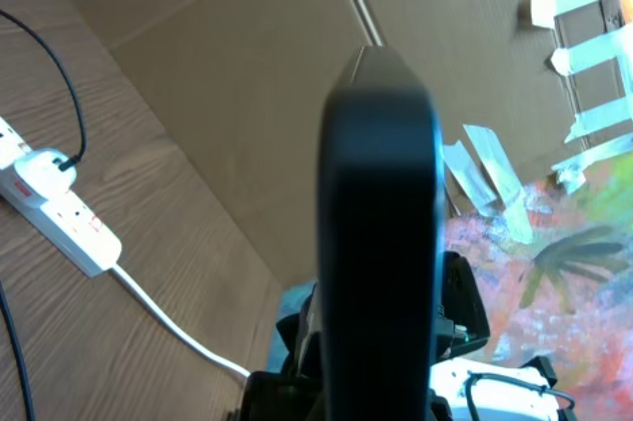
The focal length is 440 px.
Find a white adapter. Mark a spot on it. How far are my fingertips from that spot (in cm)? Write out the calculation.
Where the fingertips would meet: at (377, 398), depth ≈ 9.5 cm
White adapter: at (19, 170), depth ≈ 45.0 cm
Forward = object depth - fingertip depth = 45.0 - 9.5 = 35.5 cm
Right of the fingertips ≈ -37.5 cm
Down from the fingertips ≈ -11.0 cm
Total distance = sqrt(forward^2 + right^2 + down^2) = sqrt(35.5^2 + (-37.5)^2 + (-11.0)^2) = 52.8 cm
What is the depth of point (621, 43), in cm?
83.4
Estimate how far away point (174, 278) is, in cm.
68.8
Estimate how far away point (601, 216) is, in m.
1.029
